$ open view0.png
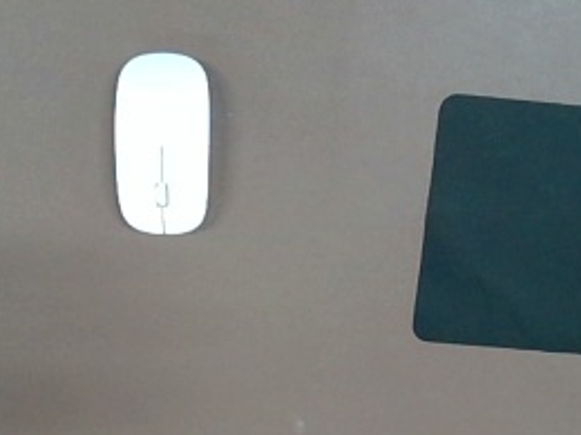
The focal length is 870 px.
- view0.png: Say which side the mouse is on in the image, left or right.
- left
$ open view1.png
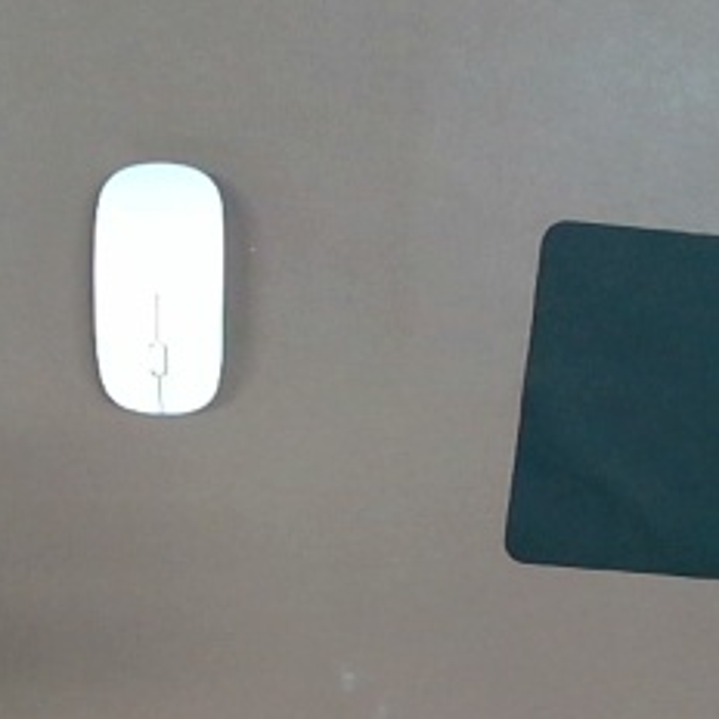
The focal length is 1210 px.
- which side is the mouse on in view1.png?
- left
